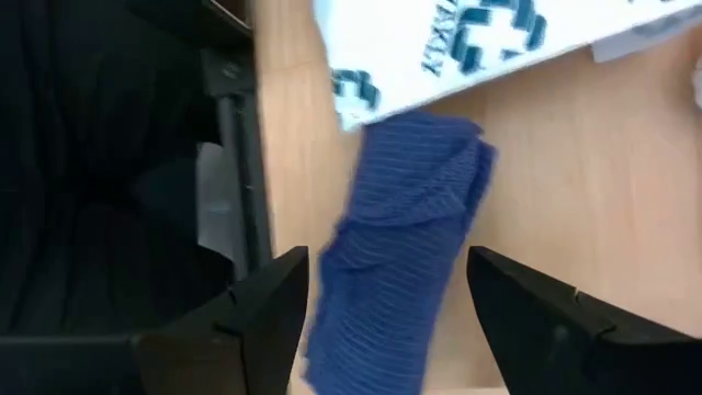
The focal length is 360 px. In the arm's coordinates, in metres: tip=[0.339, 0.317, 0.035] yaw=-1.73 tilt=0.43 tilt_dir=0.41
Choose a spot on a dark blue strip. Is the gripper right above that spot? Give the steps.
Dark blue strip: at (400, 252)
Spot straight below the gripper: (386, 260)
Offset right in the image: about 0.005 m
Offset up in the image: about 0.003 m
Image right, in the arm's axes = (cos(yaw), sin(yaw)) = (cos(-1.73), sin(-1.73)) = (-0.159, -0.987)
Image up, in the arm's axes = (-sin(yaw), cos(yaw)) = (0.987, -0.159)
Move = offset right * image right + offset up * image up = 0.005 * (-0.159, -0.987) + 0.003 * (0.987, -0.159) = (0.002, -0.005) m
Goal = tip + move = (0.339, 0.317) + (0.002, -0.005) = (0.341, 0.312) m
Length of the move = sqrt(0.002^2 + (-0.005)^2) = 0.005 m
Lined up (within 0.02 m)? 0.005 < 0.02, so yes
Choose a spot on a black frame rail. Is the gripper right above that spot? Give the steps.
Black frame rail: at (237, 154)
Spot straight below the gripper: (386, 260)
Offset right in the image: about -0.070 m
Offset up in the image: about 0.038 m
Image right, in the arm's axes = (cos(yaw), sin(yaw)) = (cos(-1.73), sin(-1.73)) = (-0.159, -0.987)
Image up, in the arm's axes = (-sin(yaw), cos(yaw)) = (0.987, -0.159)
Move = offset right * image right + offset up * image up = -0.070 * (-0.159, -0.987) + 0.038 * (0.987, -0.159) = (0.049, 0.063) m
Goal = tip + move = (0.339, 0.317) + (0.049, 0.063) = (0.388, 0.380) m
Length of the move = sqrt(0.049^2 + 0.063^2) = 0.080 m
Lined up (within 0.02 m)? 0.080 >= 0.02, so no
